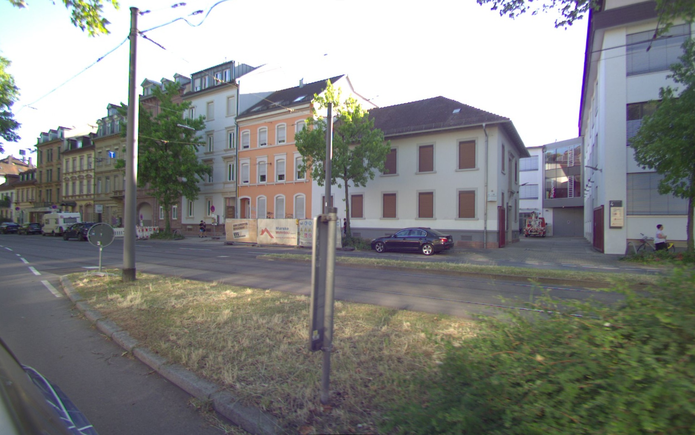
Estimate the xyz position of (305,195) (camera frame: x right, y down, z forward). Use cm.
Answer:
(-318, -173, 3126)

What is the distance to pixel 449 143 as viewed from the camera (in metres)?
24.7

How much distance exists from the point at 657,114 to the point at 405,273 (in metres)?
14.6

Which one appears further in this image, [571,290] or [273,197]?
[273,197]

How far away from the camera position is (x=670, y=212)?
61.2 ft

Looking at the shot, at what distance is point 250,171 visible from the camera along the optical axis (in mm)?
34971

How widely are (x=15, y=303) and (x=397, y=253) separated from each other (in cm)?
1787

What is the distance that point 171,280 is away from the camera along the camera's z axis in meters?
9.31

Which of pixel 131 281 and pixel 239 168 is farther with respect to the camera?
pixel 239 168

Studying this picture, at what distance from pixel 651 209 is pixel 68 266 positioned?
27345mm

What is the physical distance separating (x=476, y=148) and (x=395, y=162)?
581 cm

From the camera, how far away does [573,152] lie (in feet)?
145

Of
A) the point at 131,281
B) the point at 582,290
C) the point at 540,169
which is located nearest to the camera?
the point at 131,281

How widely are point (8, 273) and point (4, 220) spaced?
78.4 m

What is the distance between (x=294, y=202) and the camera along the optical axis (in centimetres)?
3190

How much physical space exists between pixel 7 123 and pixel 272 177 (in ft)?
77.4

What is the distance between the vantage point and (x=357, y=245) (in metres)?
22.9

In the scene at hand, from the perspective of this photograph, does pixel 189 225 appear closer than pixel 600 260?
No

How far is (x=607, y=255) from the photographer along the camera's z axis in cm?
1986

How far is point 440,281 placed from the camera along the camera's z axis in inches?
408

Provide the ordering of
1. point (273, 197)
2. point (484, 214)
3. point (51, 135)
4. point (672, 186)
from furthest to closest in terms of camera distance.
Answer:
point (51, 135) > point (273, 197) > point (484, 214) > point (672, 186)

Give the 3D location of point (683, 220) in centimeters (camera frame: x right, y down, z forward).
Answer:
(1733, 20, 1832)

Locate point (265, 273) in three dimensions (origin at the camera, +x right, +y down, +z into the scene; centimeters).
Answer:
(-249, 182, 1182)
